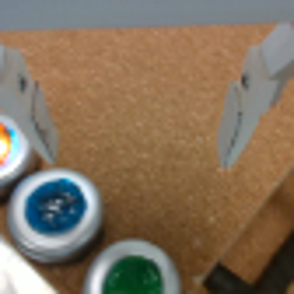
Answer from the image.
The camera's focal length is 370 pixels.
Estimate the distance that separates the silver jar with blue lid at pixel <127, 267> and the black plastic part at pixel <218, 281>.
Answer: 136 mm.
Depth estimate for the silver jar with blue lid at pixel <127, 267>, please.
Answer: 251 mm.
